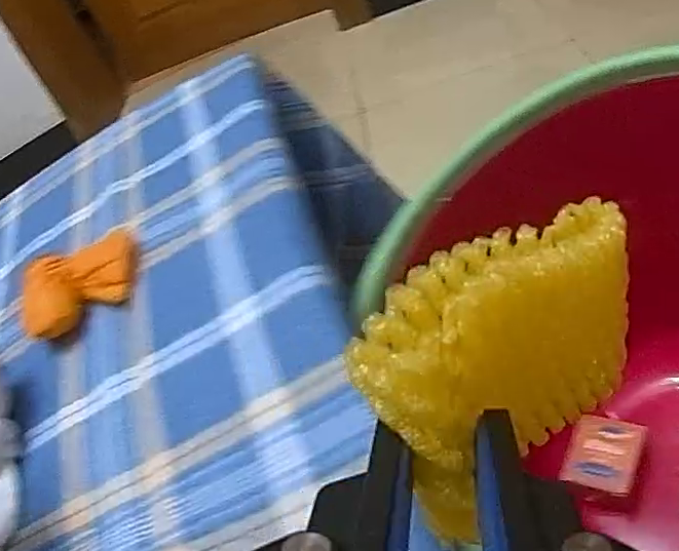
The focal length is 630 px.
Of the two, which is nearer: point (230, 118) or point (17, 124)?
point (230, 118)

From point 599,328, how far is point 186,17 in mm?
2062

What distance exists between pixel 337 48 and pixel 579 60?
0.692 m

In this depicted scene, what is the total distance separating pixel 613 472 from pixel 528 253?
29.5 centimetres

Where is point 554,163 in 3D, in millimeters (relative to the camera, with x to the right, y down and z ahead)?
(107, -57, 300)

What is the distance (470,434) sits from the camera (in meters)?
0.110

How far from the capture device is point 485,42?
1.389 meters

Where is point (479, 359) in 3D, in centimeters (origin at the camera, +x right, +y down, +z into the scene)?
(2.5, 1.5, 11.1)

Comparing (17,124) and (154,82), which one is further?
(154,82)

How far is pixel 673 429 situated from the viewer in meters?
0.368

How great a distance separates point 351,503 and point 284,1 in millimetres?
1968

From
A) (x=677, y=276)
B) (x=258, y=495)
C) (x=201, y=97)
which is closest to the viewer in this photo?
(x=258, y=495)

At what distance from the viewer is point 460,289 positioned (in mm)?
119

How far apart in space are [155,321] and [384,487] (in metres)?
0.181

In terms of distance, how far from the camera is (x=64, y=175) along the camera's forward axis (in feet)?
1.331

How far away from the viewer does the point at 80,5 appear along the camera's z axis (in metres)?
1.897

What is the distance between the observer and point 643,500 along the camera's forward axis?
35.5 centimetres

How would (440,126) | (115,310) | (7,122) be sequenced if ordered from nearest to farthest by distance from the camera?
1. (115,310)
2. (440,126)
3. (7,122)

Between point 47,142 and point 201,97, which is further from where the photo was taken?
point 47,142

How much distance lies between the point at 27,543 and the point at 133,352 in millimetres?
90

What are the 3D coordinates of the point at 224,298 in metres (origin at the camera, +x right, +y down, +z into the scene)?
(-0.046, 0.009, 0.246)

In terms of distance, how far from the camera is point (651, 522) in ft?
1.124

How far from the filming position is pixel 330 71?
1.575 m
